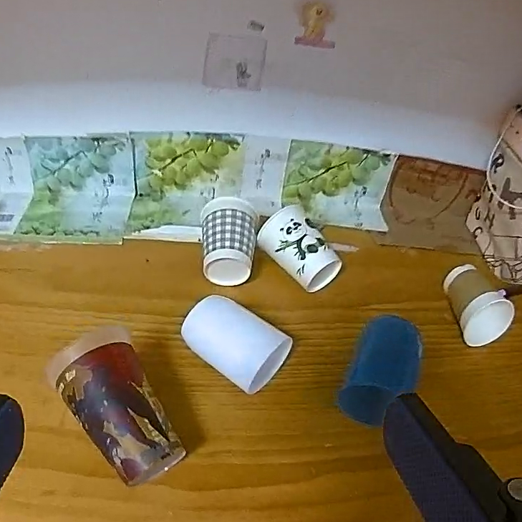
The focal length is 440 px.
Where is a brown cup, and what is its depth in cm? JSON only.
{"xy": [97, 374], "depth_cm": 32.3}
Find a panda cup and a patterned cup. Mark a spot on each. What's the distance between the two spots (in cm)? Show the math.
Panda cup: pixel (291, 241), depth ≈ 47.7 cm
Patterned cup: pixel (228, 218), depth ≈ 48.5 cm
Difference across the image ≈ 7.5 cm
Depth difference = 48.5 - 47.7 = 0.8 cm
Total distance = √(difference across the image² + depth difference²) = √(7.5² + 0.8²) = 7.5 cm
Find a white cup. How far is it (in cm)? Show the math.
Pixel: (228, 338)
Edge pixels: (193, 307), (275, 371)
Size in the image = √((275 - 193)² + (371 - 307)²) = 104 px
Real size ≈ 10.0 cm
Depth = focal length · real size / size in the image = 440 · 10.0 / 104 = 42.3 cm
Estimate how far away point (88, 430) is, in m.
0.32
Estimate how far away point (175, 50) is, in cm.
47.2
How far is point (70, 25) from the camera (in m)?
0.45
